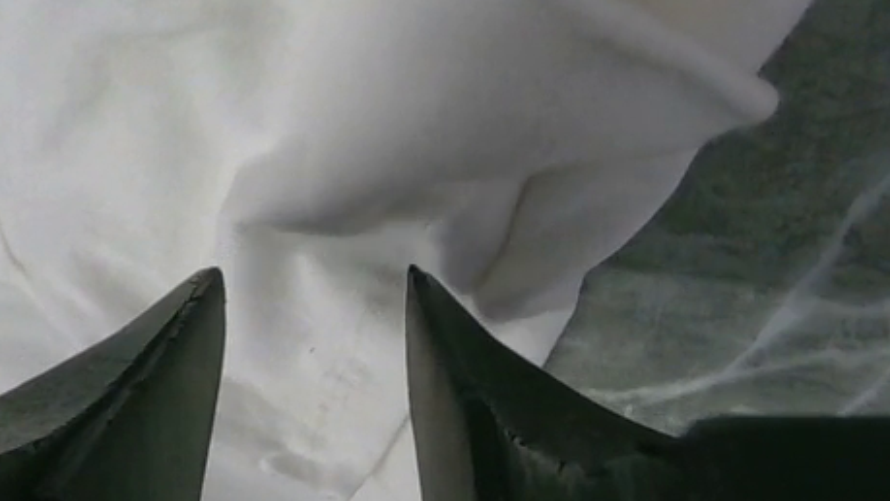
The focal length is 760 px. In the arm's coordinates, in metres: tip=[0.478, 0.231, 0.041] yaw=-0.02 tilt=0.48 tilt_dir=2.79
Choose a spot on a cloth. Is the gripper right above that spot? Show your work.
Cloth: at (101, 10)
Spot straight below the gripper: (340, 244)
Offset right in the picture: about -0.048 m
Offset up in the picture: about 0.044 m
Picture right, in the arm's axes = (cos(yaw), sin(yaw)) = (cos(-0.02), sin(-0.02)) = (1.000, -0.020)
Picture up, in the arm's axes = (-sin(yaw), cos(yaw)) = (0.020, 1.000)
Move = offset right * picture right + offset up * picture up = -0.048 * (1.000, -0.020) + 0.044 * (0.020, 1.000) = (-0.047, 0.045) m
Goal = tip + move = (0.478, 0.231) + (-0.047, 0.045) = (0.431, 0.276) m
Length of the move = sqrt((-0.047)^2 + 0.045^2) = 0.065 m
Lined up (within 0.02 m)? 0.065 >= 0.02, so no
